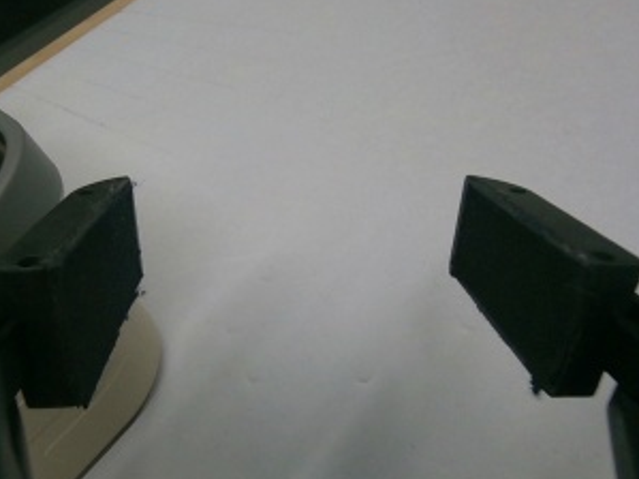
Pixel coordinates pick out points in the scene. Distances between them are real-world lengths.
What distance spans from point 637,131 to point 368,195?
0.333 feet

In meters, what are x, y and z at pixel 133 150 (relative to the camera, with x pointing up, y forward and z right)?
(0.050, 0.254, -0.106)

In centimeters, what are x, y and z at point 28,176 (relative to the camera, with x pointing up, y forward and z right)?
(1.4, 9.5, -6.3)

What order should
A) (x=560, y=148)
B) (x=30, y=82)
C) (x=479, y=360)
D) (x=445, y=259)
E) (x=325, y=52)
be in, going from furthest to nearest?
1. (x=30, y=82)
2. (x=325, y=52)
3. (x=560, y=148)
4. (x=445, y=259)
5. (x=479, y=360)

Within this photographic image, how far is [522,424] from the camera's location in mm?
128

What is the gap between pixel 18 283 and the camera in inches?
2.59

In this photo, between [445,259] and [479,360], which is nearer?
[479,360]

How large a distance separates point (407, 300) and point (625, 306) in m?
0.084

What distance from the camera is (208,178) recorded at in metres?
0.223

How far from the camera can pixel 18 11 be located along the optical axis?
4.511 ft

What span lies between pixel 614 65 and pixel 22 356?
9.53 inches

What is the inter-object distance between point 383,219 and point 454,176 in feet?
0.111

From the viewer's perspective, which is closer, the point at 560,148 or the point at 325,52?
the point at 560,148

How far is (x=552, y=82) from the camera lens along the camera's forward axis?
21.2cm

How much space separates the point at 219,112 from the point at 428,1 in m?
0.143

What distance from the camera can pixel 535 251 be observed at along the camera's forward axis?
3.40 inches

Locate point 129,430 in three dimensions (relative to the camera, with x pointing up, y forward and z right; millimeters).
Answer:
(-63, 148, -63)

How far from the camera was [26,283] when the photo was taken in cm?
6.6

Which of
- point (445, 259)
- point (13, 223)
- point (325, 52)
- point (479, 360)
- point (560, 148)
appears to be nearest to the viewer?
point (13, 223)

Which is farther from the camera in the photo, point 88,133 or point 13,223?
point 88,133

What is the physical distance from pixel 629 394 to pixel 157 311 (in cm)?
15.2

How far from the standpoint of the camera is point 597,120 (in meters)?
0.192

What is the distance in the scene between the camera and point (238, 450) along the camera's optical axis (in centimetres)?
13.8
